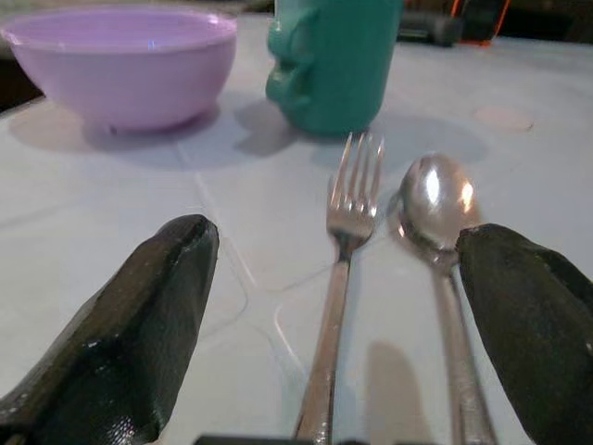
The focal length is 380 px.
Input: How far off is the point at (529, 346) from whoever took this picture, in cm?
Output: About 7.1 cm
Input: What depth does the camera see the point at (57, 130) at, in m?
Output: About 0.265 m
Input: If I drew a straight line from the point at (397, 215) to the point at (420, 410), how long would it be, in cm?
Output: About 10.5 cm
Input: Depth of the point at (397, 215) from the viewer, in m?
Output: About 0.202 m
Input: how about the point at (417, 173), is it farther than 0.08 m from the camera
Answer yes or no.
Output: Yes
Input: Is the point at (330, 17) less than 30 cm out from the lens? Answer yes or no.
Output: Yes
